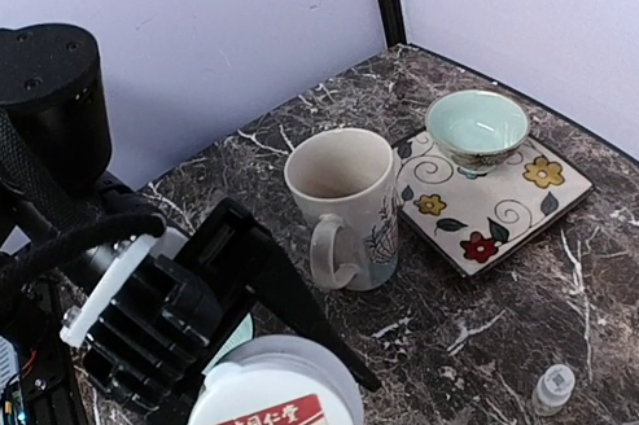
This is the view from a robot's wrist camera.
Q: Which way would you flick the small bottle located at <554, 389>, left or right from the camera's view, to widen its gap to the cream mug located at <341, 172>?
A: right
Q: If a lidar swept both from the same distance, which of the small bottle located at <554, 389> or the cream mug located at <341, 172> would it hit with fewer beams?
A: the small bottle
Q: Which one would leave less free room on a small plate if set down on it, the cream mug located at <341, 172> or the small bottle located at <554, 389>?
A: the cream mug
Q: If a cursor that belongs on the small bottle located at <554, 389> sat on the cream mug located at <341, 172> instead, which way would it be off, right or left?
A: left
Q: If the cream mug located at <341, 172> gets picked up only if it is not farther from the camera than the small bottle located at <554, 389>, does the cream mug located at <341, 172> get picked up?
A: no
